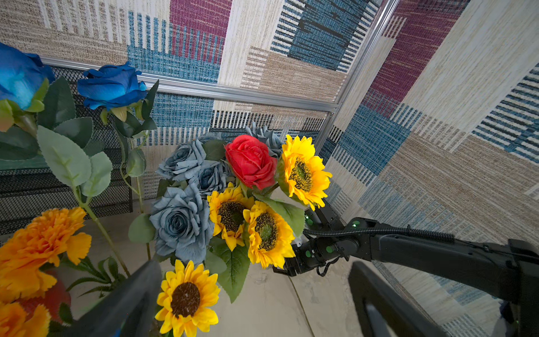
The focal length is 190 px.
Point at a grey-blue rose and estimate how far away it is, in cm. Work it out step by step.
Position in the image: (180, 212)
Endpoints: (156, 230), (209, 220)
Apparent size = sqrt((209 - 156)^2 + (230 - 220)^2) = 54 px
Actual size: about 7.1 cm
Depth = focal length * actual size / apparent size = 190 * 7.1 / 54 = 25.0 cm
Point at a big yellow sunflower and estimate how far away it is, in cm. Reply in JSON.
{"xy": [304, 178], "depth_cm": 24.1}
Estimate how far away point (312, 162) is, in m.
0.262
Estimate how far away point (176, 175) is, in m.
0.280
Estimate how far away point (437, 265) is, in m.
0.319
